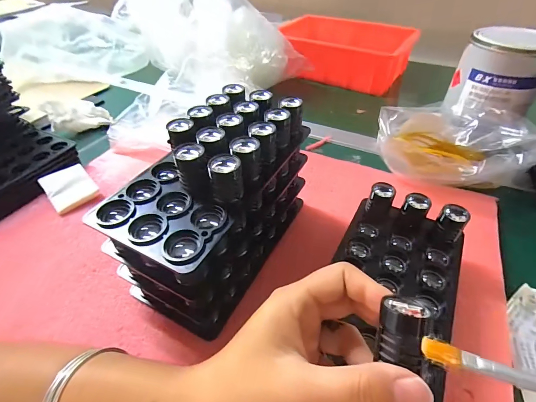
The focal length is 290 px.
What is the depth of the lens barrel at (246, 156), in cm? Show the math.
Edges: (245, 136), (246, 182)
Actual size ~ 3.6 cm
Size in pixels = sqrt((246 - 245)**2 + (182 - 136)**2) = 46 px
Distance = focal length * actual size / size in pixels = 290 * 3.6 / 46 = 22.7 cm
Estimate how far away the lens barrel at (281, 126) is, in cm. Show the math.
Edges: (279, 108), (279, 149)
Actual size ~ 3.7 cm
Size in pixels = 149 - 108 = 41 px
Distance = focal length * actual size / size in pixels = 290 * 3.7 / 41 = 26.2 cm
